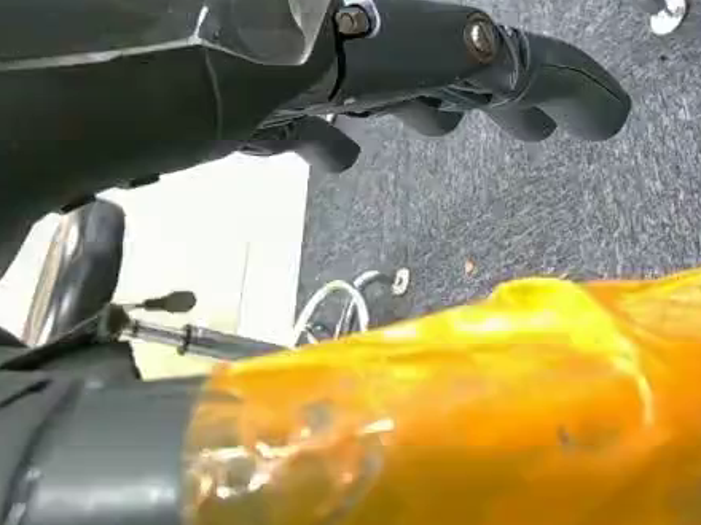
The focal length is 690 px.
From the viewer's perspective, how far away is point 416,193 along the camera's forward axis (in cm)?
66.9

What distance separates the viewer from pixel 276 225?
74.8 centimetres

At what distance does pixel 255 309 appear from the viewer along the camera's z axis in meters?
0.708

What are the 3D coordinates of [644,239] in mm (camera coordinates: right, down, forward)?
(191, -15, 424)

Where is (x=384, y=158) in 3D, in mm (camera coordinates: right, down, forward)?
(39, -110, 734)

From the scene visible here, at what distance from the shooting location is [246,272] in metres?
0.712

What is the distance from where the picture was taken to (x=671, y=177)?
1.357 feet

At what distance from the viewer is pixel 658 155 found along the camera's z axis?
42.5cm

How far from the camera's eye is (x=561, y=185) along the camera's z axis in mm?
500

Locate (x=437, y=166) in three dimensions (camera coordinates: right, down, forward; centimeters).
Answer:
(8.4, -9.1, 64.7)

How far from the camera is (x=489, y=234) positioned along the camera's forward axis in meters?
0.563

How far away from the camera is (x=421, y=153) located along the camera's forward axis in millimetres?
674

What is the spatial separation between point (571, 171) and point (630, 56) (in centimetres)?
8.9
